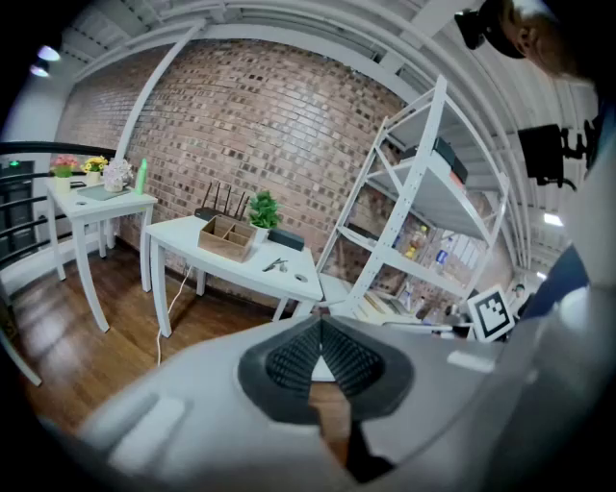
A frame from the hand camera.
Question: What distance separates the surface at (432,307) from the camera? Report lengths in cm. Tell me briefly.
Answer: Along the camera's viewing axis, the surface at (432,307) is 153.7 cm out.

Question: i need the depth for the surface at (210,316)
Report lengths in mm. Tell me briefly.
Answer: Measured from the camera, the surface at (210,316) is 923 mm away.

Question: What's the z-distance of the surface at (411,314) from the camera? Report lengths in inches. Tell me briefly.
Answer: In camera coordinates, the surface at (411,314) has a depth of 34.3 in.

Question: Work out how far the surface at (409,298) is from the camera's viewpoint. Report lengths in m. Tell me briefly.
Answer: Looking through the camera, the surface at (409,298) is about 1.147 m away.

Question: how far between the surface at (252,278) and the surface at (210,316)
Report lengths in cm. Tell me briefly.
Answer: As the crow flies, the surface at (252,278) to the surface at (210,316) is 82.7 cm.

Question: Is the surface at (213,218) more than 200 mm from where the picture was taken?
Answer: yes

